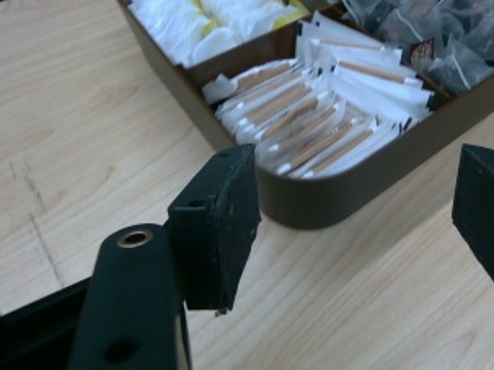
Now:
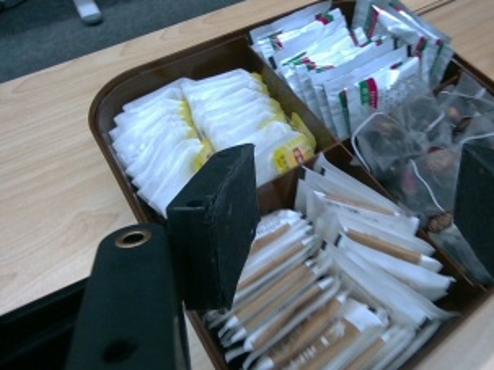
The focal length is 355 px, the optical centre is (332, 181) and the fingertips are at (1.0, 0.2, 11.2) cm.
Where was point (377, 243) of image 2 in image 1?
[366, 69]
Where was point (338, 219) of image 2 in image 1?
[332, 55]
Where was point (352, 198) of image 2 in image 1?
[344, 41]
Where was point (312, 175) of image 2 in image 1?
[308, 28]
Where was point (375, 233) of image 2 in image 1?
[364, 63]
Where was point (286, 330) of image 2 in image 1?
[288, 126]
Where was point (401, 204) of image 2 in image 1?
[387, 41]
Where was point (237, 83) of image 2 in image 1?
out of view
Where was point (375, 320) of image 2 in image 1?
[365, 119]
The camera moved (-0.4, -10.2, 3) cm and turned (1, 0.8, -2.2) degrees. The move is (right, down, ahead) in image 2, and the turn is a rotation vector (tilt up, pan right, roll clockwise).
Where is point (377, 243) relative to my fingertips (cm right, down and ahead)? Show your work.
Match in image 1: (366, 69)
Lens distortion: small
Without the rotation = (366, 69) rotated by (-1, -0.8, 2.2) degrees = (365, 77)
Shift in y = 77 - 243 = -166 px
Pixels from centre = 77 - 181 = -104 px
Depth = (focal length * move down - pixels from centre * move ahead) / shift = (355 * (-10.2) - (-104) * 3) / (-166) = (-3621 - (-312)) / (-166) = -3309 / (-166) = 19.9 cm
Right of the camera = (x - centre x) * depth / focal length = (377 - 332) * 19.9 / 355 = 2.5 cm
Down from the camera = (y - centre y) * depth / focal length = (243 - 181) * 19.9 / 355 = 3.5 cm
Offset = (right, down, depth) - fingertips = (2.5, 3.5, 19.9) - (1.0, 0.2, 11.2) = (1.5, 3.3, 8.7) cm
Between the fingers? no
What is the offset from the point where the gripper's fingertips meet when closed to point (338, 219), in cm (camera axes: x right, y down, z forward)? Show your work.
Match in image 1: (332, 55)
Lens distortion: small
Without the rotation = (332, 55) rotated by (-1, -0.8, 2.2) degrees = (332, 62)
Shift in y = 62 - 219 = -157 px
Pixels from centre = 62 - 181 = -119 px
Depth = (focal length * move down - pixels from centre * move ahead) / shift = (355 * (-10.2) - (-119) * 3) / (-157) = (-3621 - (-357)) / (-157) = -3264 / (-157) = 20.8 cm
Right of the camera = (x - centre x) * depth / focal length = (338 - 332) * 20.8 / 355 = 0.4 cm
Down from the camera = (y - centre y) * depth / focal length = (219 - 181) * 20.8 / 355 = 2.2 cm
Offset = (right, down, depth) - fingertips = (0.4, 2.2, 20.8) - (1.0, 0.2, 11.2) = (-0.6, 2.0, 9.6) cm
Between the fingers? no
